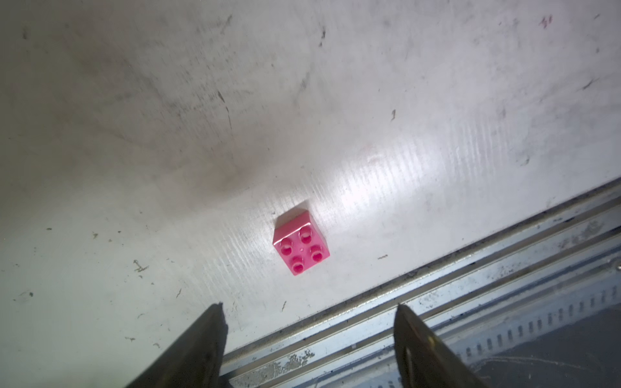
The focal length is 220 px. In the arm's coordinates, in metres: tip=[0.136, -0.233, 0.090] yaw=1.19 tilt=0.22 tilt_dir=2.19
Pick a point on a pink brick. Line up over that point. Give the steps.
Pink brick: at (300, 245)
Going straight down, the gripper lands at: (298, 243)
Gap right in the picture ~ 0.002 m
Gap up in the picture ~ -0.001 m
Picture right, in the arm's axes = (cos(yaw), sin(yaw)) = (cos(1.19), sin(1.19)) = (0.372, 0.928)
Picture up, in the arm's axes = (-sin(yaw), cos(yaw)) = (-0.928, 0.372)
Move = gap right * picture right + gap up * picture up = 0.002 * (0.372, 0.928) + (-0.001) * (-0.928, 0.372) = (0.002, 0.001) m
New position = tip + move = (0.136, -0.233) + (0.002, 0.001) = (0.138, -0.232) m
Distance to move = sqrt(0.002**2 + 0.001**2) = 0.002 m
Lined up to begin with (within 0.02 m)? 0.002 < 0.02, so yes
